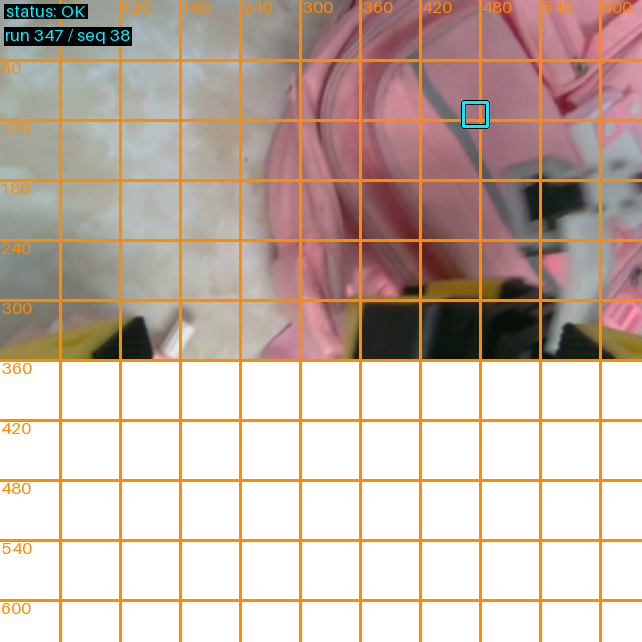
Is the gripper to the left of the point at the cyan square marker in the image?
Yes
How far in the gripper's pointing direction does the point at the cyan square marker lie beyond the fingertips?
21.1 centimeters forward.
